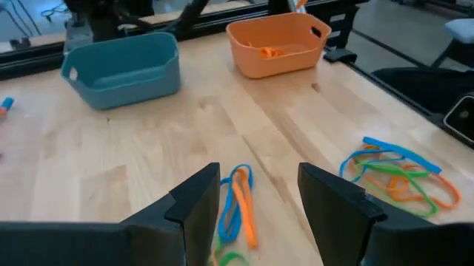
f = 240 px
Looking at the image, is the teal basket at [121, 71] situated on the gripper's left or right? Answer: I'm going with left.
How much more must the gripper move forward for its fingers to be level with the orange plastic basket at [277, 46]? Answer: About 37.8 cm.
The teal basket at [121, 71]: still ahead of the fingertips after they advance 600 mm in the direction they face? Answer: No.
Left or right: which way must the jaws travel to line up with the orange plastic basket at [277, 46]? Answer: I'd say right.
